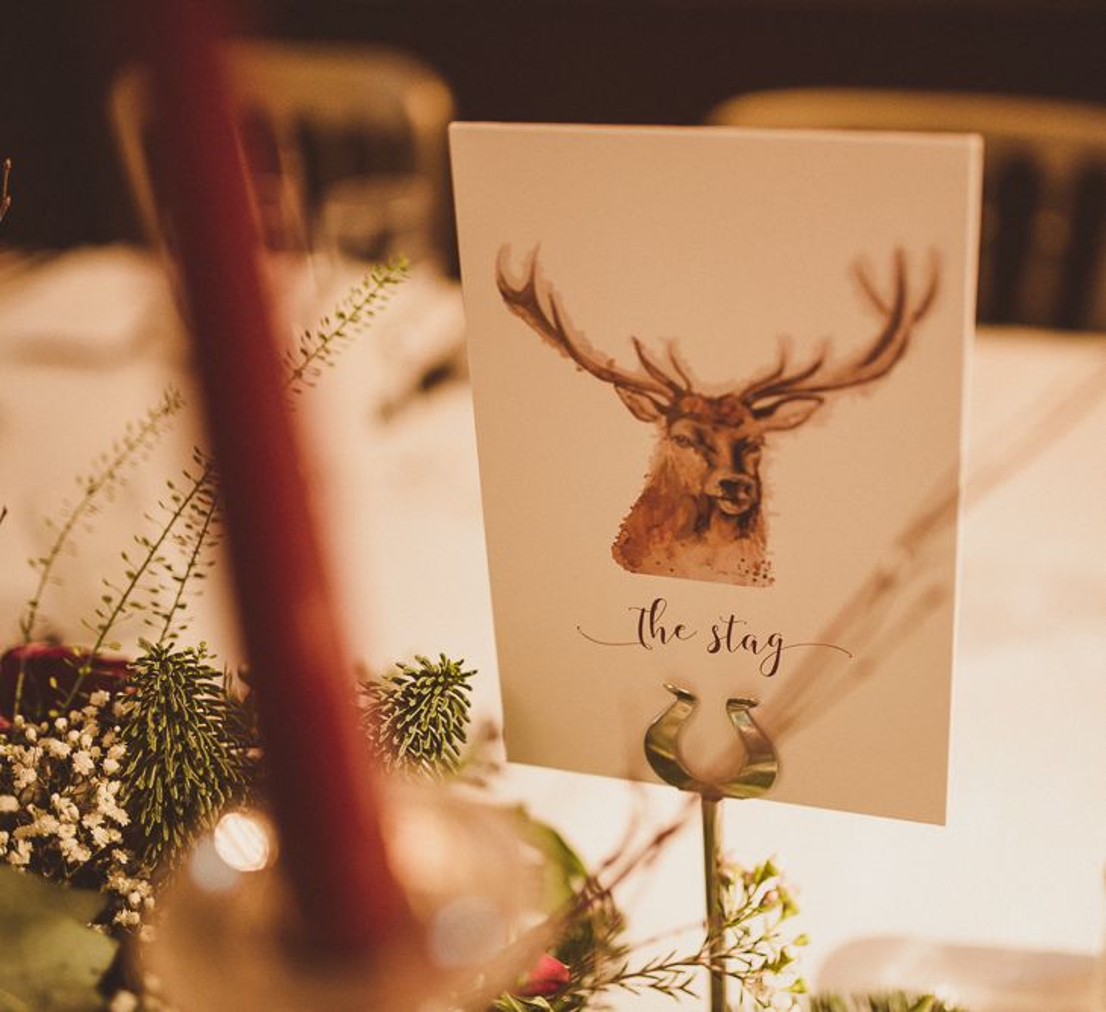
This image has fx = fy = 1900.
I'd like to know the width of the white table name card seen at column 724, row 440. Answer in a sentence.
Edge to edge, the white table name card seen at column 724, row 440 spans 11.5 centimeters.

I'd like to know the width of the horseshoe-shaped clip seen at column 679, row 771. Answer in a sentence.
Edge to edge, the horseshoe-shaped clip seen at column 679, row 771 spans 3.4 centimeters.

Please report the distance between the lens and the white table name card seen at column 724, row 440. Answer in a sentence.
Relative to the camera, the white table name card seen at column 724, row 440 sits at a depth of 45.0 centimeters.

